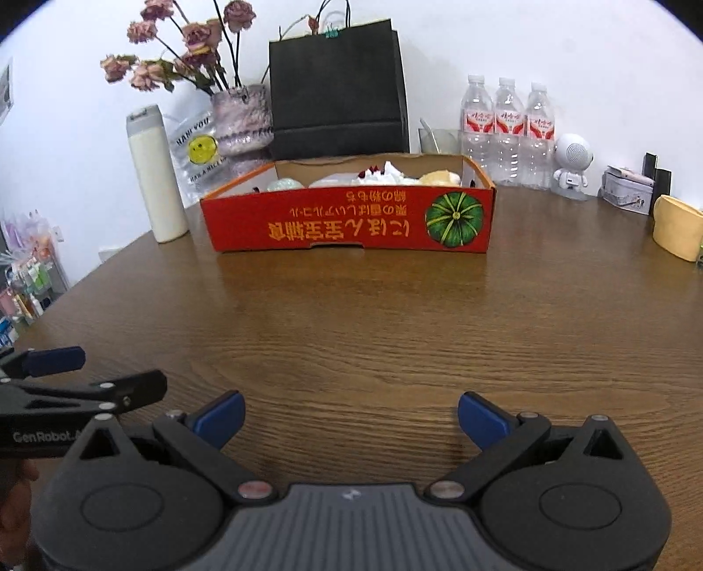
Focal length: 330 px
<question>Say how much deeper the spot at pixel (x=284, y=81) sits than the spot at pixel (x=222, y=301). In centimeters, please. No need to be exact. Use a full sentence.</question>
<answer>The additional distance from the camera to the spot at pixel (x=284, y=81), beyond the spot at pixel (x=222, y=301), is 21 centimeters.</answer>
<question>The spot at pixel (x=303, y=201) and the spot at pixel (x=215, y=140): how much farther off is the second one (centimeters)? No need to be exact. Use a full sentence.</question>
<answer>The distance from the camera to the spot at pixel (x=215, y=140) exceeds that to the spot at pixel (x=303, y=201) by 32 centimeters.</answer>
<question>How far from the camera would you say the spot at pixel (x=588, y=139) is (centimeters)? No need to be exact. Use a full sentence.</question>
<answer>The distance from the camera to the spot at pixel (x=588, y=139) comes out to 47 centimeters.</answer>
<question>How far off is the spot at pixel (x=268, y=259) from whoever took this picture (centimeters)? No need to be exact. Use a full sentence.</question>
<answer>The distance from the camera to the spot at pixel (x=268, y=259) is 34 centimeters.</answer>
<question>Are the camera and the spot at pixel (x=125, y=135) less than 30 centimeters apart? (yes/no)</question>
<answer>No</answer>
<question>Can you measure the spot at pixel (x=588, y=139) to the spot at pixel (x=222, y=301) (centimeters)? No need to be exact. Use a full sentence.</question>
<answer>The spot at pixel (x=588, y=139) and the spot at pixel (x=222, y=301) are 73 centimeters apart.</answer>
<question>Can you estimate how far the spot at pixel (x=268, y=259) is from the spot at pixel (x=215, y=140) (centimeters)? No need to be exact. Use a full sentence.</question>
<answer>The segment joining the spot at pixel (x=215, y=140) and the spot at pixel (x=268, y=259) has a length of 50 centimeters.</answer>
